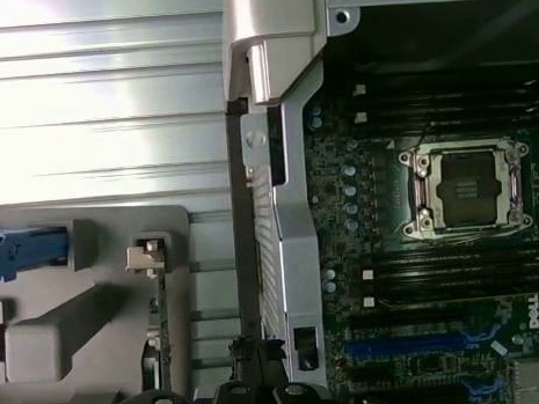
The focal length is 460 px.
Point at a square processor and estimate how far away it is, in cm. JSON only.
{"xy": [466, 183], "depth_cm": 34.3}
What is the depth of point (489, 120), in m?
0.342
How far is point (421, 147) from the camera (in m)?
0.342
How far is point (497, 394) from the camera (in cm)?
35.2
